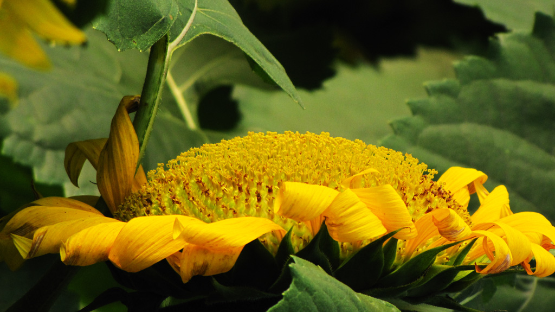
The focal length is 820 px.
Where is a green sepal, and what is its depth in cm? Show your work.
Position in the image: (413, 268)
Edge pixels: (382, 287), (459, 241)
Size in the image = √((459 - 382)² + (287 - 241)²) = 90 px
Actual size ≈ 3.6 cm
Depth = focal length × actual size / size in the image = 820 × 3.6 / 90 = 32.8 cm
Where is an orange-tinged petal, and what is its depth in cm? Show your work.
Position in the image: (118, 158)
Edge pixels: (111, 211), (128, 96)
Size in the image = √((128 - 111)² + (211 - 96)²) = 116 px
Actual size ≈ 5.0 cm
Depth = focal length × actual size / size in the image = 820 × 5.0 / 116 = 35.3 cm
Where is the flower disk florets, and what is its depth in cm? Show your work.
Position in the image: (265, 173)
Edge pixels: (126, 198), (434, 170)
Size in the image = √((434 - 126)² + (198 - 170)²) = 309 px
Actual size ≈ 13.4 cm
Depth = focal length × actual size / size in the image = 820 × 13.4 / 309 = 35.6 cm
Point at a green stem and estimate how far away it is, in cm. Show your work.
Position in the image: (151, 93)
Edge pixels: (137, 167), (164, 36)
Size in the image = √((164 - 137)² + (167 - 36)²) = 134 px
Actual size ≈ 5.8 cm
Depth = focal length × actual size / size in the image = 820 × 5.8 / 134 = 35.5 cm
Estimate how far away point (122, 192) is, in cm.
36.1
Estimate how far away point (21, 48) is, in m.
0.328
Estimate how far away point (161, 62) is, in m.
0.357
